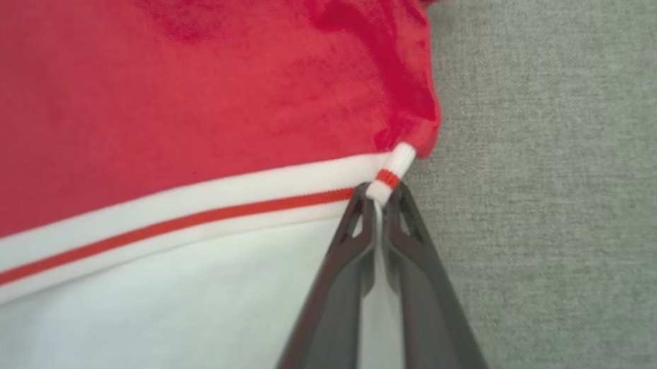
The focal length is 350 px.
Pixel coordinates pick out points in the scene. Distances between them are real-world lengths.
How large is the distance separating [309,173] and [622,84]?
107mm

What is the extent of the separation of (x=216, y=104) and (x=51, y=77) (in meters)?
0.051

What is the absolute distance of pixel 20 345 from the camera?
10.2 cm

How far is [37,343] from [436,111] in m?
0.125

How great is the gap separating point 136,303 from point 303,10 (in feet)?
0.317

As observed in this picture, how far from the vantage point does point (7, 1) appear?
0.114 metres

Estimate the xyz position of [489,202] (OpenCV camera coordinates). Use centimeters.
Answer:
(4.7, 0.5, 9.8)

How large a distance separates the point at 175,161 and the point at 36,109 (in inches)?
1.81

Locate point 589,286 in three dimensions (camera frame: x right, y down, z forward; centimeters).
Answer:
(7.2, 2.9, 9.0)

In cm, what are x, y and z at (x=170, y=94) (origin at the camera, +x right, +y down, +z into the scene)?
(-4.7, -2.7, 10.8)

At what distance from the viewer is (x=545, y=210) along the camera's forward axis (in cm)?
9.6

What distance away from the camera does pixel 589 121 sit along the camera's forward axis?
10.0cm

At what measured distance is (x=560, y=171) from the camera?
0.320 feet

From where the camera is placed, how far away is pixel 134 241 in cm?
10.3

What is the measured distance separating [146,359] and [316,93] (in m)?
0.085

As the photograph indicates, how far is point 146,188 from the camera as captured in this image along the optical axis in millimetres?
104

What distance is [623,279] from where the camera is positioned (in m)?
0.089

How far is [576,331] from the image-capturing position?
88mm
